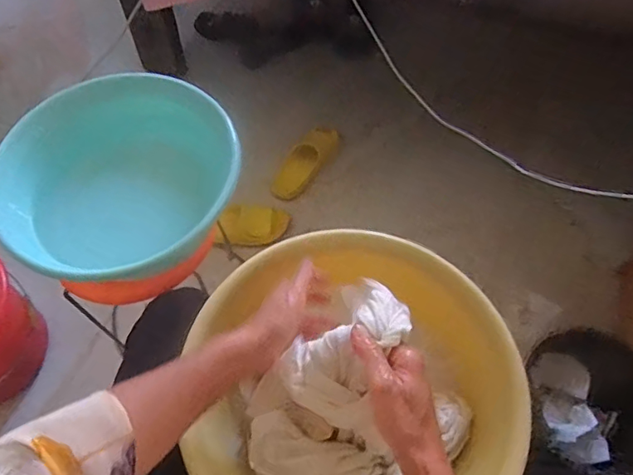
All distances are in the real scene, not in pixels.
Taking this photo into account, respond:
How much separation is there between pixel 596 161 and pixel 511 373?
82.4 centimetres

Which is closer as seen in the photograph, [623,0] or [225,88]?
[623,0]

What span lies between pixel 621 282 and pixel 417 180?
517 mm

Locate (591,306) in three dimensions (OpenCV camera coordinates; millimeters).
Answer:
(640, 162, 1206)

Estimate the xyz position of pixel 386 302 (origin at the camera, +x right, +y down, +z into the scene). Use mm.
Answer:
(66, 62, 486)

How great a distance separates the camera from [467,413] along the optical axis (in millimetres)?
615

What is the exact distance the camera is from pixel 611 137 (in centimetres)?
115.4

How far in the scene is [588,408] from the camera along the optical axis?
3.037 feet

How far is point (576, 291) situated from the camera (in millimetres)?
1221

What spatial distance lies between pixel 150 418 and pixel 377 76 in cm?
112.4

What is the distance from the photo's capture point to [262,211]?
3.989 feet

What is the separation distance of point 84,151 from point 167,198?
6.32 inches

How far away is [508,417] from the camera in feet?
1.805

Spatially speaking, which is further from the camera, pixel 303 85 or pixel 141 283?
pixel 303 85

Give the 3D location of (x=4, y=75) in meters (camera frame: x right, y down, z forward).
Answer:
(-1.066, -0.555, 1.666)

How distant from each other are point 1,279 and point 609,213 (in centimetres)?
129.7

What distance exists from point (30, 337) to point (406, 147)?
99.4cm

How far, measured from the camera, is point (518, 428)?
0.535 meters

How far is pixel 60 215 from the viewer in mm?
802

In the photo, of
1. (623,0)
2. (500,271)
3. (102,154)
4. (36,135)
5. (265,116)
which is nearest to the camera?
(36,135)

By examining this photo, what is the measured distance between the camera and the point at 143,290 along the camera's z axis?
2.477 ft

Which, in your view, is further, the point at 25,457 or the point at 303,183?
the point at 303,183

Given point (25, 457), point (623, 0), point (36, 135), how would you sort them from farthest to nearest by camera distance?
point (623, 0) > point (36, 135) > point (25, 457)
